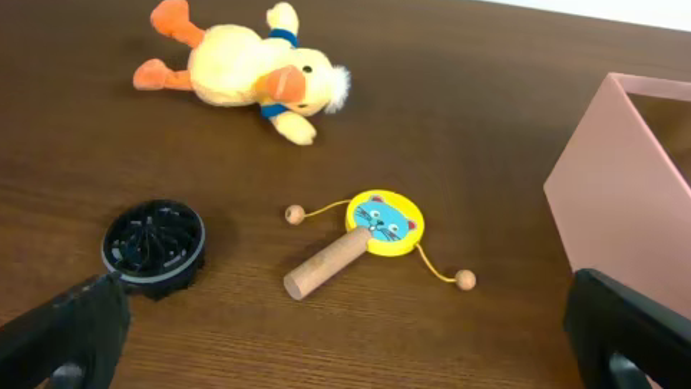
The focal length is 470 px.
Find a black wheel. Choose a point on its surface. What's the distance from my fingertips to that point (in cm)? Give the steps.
Where the fingertips would meet: at (345, 296), depth: about 9.5 cm
Black wheel: at (152, 250), depth: about 23.9 cm
Ahead = object depth - fingertip depth = 23.9 - 9.5 = 14.4 cm
Right of the fingertips: about -10.1 cm
Down from the fingertips: about 2.8 cm
Distance = sqrt(ahead^2 + right^2 + down^2) = sqrt(14.4^2 + (-10.1)^2 + 2.8^2) = 17.8 cm
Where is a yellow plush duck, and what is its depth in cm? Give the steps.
Pixel: (248, 71)
Edges: (153, 25), (347, 92)
Apparent size = sqrt((347 - 153)^2 + (92 - 25)^2) = 205 px
Actual size: about 15.3 cm
Depth = focal length * actual size / apparent size = 470 * 15.3 / 205 = 35.1 cm
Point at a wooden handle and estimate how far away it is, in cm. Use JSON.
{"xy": [317, 269], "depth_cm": 25.1}
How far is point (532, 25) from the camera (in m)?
0.56
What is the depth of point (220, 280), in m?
0.26
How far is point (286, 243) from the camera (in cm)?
27.9
